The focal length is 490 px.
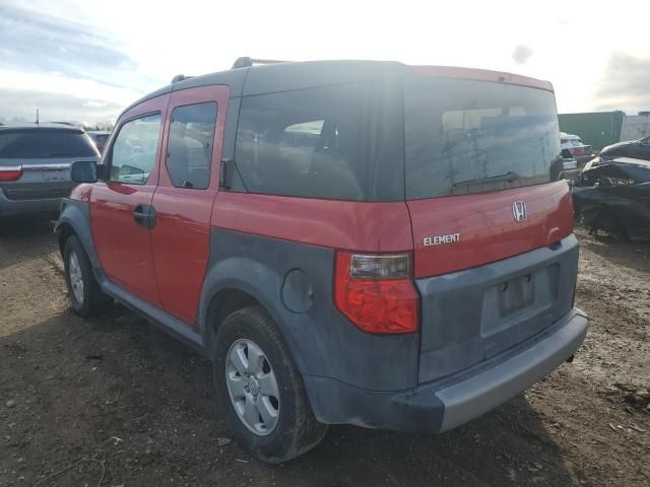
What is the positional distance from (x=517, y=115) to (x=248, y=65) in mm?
1519

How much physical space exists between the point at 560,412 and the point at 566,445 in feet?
1.12

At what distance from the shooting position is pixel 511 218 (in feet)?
7.69

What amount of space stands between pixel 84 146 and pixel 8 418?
6.00 metres

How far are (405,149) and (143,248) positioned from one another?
2158 mm

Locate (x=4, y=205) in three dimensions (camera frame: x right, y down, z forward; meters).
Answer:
(-4.86, -0.58, 7.42)

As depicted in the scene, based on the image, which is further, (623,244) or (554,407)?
(623,244)

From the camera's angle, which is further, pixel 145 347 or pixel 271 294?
pixel 145 347

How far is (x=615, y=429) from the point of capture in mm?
2875

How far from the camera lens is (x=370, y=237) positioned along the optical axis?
193 centimetres

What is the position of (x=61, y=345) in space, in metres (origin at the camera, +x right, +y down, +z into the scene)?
(-2.22, 0.86, 4.13)

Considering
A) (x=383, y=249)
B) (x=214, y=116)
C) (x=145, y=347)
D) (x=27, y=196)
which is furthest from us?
(x=27, y=196)

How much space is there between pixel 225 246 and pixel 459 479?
5.52 ft

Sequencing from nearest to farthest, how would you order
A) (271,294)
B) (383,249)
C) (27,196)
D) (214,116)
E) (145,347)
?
(383,249)
(271,294)
(214,116)
(145,347)
(27,196)

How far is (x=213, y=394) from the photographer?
3307 mm

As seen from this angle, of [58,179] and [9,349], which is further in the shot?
[58,179]

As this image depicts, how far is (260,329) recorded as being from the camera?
7.75ft

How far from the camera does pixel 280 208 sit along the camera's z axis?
229cm

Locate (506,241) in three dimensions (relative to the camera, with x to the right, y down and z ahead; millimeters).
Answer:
(857, -7, 2314)

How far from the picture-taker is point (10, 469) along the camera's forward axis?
2629 mm

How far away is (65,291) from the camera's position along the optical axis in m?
5.51

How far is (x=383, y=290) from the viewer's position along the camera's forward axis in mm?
1951

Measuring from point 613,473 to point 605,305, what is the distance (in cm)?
276
